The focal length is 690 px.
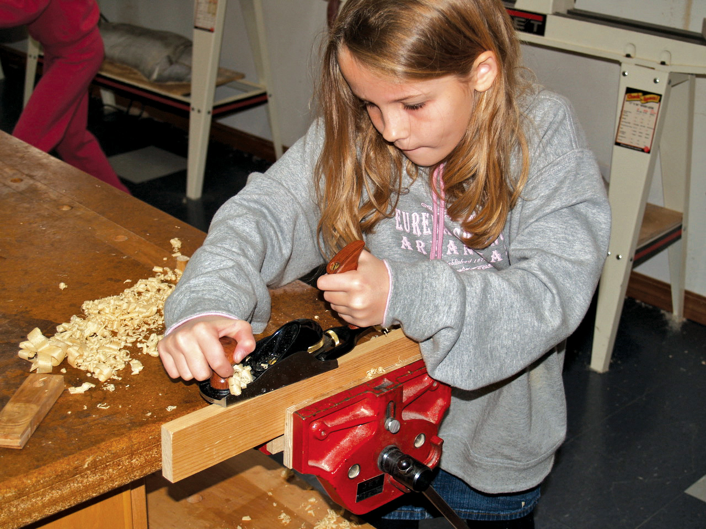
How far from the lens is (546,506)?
6.16ft

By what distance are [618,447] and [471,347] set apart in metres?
1.50

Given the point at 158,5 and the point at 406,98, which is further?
the point at 158,5

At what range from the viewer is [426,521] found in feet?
5.77

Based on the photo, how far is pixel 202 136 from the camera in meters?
3.40

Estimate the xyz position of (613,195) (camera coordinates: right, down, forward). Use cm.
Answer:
(84, -22, 221)

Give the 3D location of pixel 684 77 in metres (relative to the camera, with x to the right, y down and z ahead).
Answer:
(1.01, -0.57, 2.10)

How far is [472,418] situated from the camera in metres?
1.16

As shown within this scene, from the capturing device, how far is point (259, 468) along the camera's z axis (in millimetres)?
1270

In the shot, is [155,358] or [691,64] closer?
[155,358]

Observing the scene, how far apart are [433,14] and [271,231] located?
40 cm

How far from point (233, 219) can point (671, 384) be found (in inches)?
75.3

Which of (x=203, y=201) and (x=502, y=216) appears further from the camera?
(x=203, y=201)

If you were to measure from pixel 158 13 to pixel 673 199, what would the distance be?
3.44m

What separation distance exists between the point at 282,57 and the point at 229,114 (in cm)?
44

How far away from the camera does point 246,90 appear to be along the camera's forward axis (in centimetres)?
384

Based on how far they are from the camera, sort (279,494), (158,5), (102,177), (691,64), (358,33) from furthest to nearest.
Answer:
(158,5), (102,177), (691,64), (279,494), (358,33)

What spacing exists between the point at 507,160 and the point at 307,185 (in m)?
0.33

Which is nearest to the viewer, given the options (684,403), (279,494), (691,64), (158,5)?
(279,494)

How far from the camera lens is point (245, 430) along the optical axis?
2.60 feet

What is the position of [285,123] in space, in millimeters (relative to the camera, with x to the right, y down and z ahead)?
(-391, -818, 3961)

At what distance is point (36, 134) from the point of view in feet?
9.71

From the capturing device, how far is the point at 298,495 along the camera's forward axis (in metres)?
1.20
